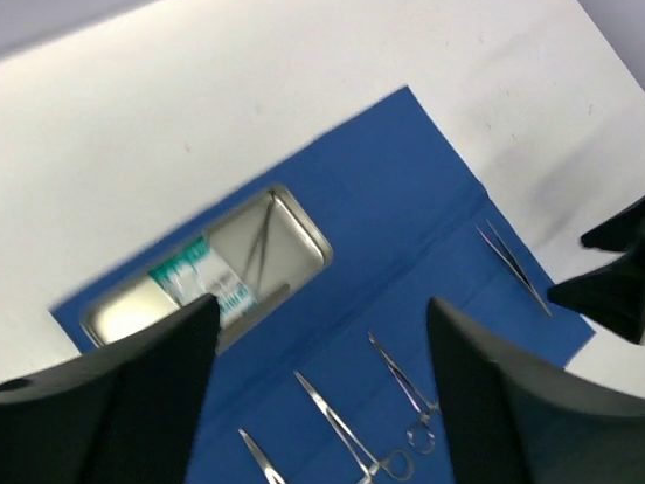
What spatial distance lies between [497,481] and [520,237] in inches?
18.99

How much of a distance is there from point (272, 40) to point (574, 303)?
387 mm

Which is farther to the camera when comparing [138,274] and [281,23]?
[281,23]

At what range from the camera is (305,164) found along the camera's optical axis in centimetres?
46.0

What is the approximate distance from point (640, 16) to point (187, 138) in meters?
0.661

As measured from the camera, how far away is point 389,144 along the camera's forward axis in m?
0.496

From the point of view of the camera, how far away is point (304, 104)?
0.478m

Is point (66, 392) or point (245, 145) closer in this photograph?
point (66, 392)

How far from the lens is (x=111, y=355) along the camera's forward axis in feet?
0.306

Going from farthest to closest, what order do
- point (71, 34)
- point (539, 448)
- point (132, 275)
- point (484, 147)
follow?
1. point (484, 147)
2. point (71, 34)
3. point (132, 275)
4. point (539, 448)

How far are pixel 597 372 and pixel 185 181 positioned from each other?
1.625 ft

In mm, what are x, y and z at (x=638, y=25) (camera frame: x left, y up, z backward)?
(-460, 316, -647)

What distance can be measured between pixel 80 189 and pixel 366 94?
30.0cm

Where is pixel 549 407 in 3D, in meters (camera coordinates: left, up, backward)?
(-0.032, -0.023, -0.062)

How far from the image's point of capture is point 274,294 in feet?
1.366

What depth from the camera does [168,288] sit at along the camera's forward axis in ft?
1.236

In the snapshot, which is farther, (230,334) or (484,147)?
(484,147)

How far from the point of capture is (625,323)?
34.4cm

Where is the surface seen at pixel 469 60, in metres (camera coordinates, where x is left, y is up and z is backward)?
(-0.182, 0.225, -0.562)

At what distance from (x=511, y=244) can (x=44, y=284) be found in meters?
0.460

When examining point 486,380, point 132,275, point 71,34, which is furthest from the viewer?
point 71,34

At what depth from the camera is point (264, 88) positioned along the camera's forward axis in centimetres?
46.8

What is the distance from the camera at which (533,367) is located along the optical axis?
0.283ft
